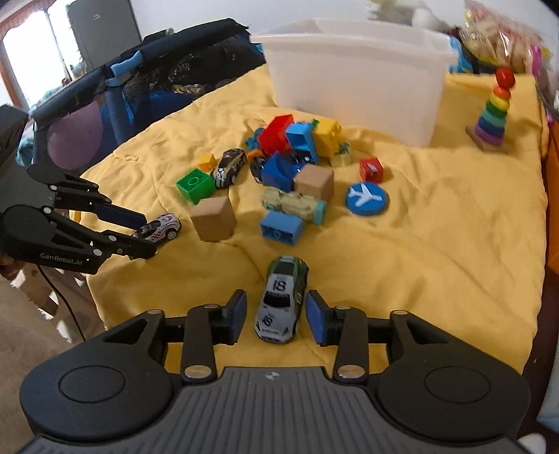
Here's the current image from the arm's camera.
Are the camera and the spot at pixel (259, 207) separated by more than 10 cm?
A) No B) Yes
B
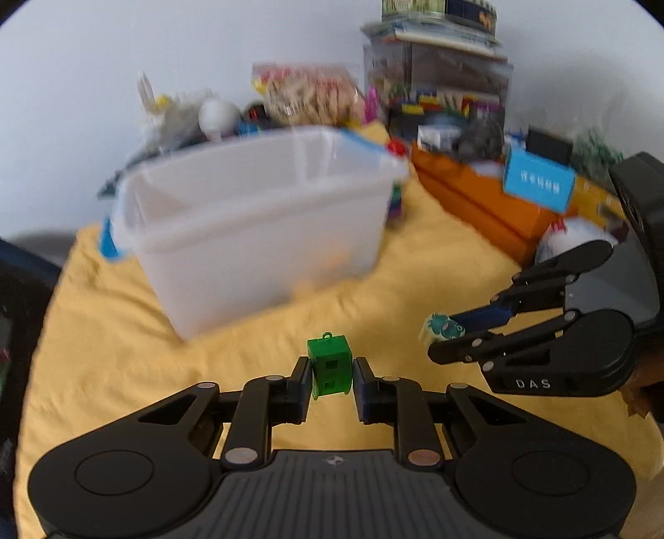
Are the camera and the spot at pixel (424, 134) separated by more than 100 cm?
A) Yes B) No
B
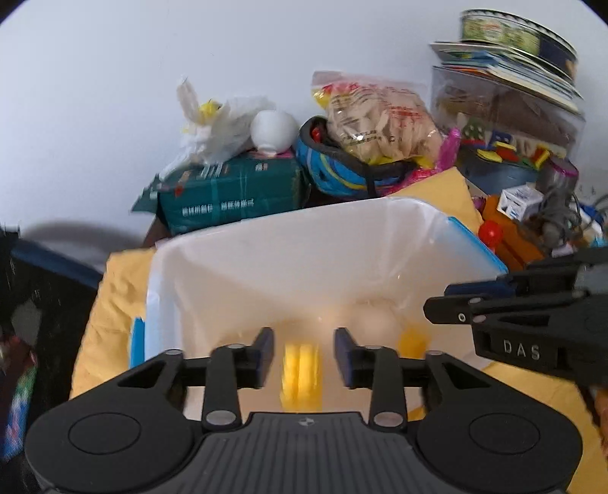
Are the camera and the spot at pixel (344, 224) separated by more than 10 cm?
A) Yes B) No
A
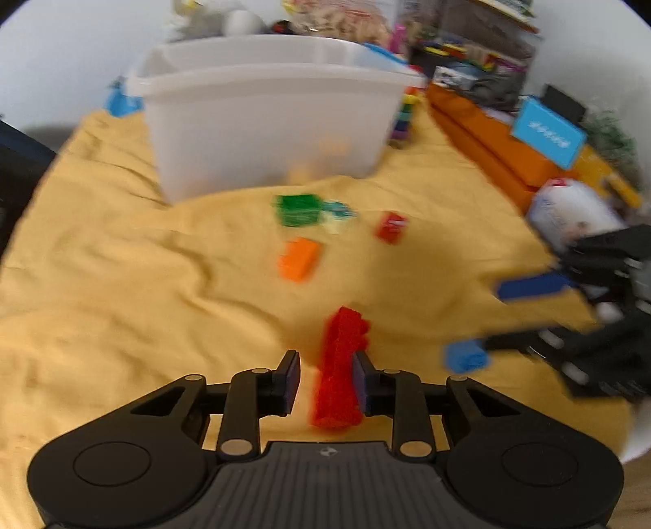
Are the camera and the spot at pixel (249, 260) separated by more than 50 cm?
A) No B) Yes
A
